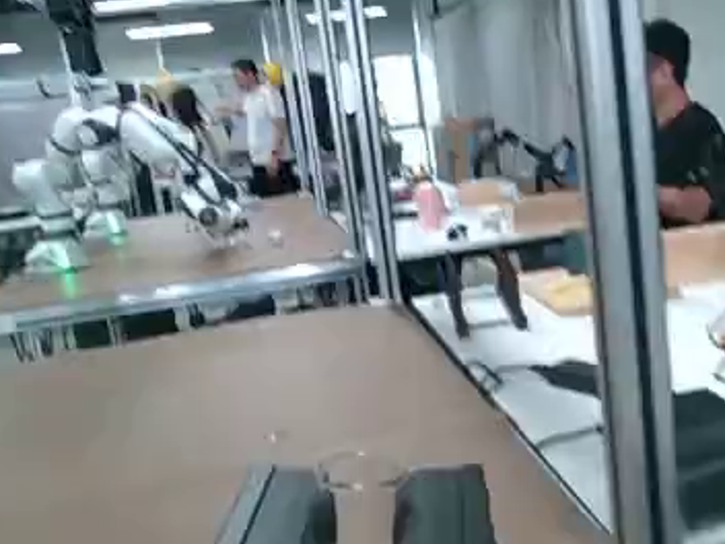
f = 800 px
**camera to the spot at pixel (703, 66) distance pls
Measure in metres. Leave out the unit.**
5.65

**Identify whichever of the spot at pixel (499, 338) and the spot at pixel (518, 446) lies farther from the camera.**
spot at pixel (499, 338)

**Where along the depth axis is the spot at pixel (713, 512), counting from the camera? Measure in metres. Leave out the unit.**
0.71

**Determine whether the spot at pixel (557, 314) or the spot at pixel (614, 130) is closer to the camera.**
spot at pixel (614, 130)

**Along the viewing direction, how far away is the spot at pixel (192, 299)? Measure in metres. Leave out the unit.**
2.36

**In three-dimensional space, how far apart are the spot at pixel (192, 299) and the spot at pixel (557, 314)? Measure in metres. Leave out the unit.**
1.23

